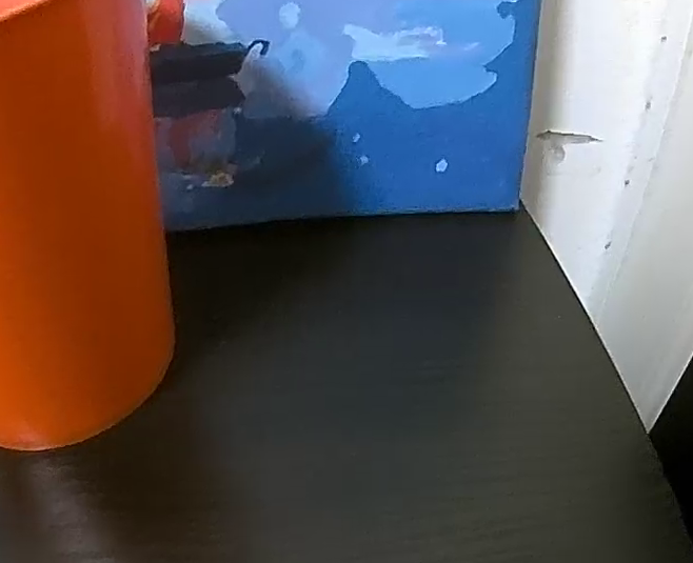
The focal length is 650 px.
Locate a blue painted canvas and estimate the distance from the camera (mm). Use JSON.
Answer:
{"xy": [338, 40], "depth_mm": 250}

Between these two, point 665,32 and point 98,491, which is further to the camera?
point 665,32

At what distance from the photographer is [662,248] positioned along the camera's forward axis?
1.119 feet

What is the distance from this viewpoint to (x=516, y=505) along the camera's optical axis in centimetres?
18.7

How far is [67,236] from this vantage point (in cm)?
15.5

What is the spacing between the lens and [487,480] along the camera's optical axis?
0.638 ft

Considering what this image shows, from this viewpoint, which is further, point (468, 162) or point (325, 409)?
point (468, 162)

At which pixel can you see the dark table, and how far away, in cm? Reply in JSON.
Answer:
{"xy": [390, 462], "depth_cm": 19.9}

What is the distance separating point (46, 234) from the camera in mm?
149

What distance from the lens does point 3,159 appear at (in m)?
0.129

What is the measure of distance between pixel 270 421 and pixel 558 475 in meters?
0.098

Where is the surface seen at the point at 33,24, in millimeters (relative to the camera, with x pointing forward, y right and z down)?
(117, -62, -57)

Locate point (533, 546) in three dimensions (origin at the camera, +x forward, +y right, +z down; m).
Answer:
(0.177, 0.058, 0.076)

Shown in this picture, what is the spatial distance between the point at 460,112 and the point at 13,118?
0.195m

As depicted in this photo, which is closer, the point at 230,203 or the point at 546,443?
the point at 546,443

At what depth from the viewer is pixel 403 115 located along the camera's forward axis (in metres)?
0.273

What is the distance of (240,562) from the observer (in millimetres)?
170

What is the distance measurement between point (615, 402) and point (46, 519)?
0.661ft

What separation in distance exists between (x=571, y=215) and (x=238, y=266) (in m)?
0.215
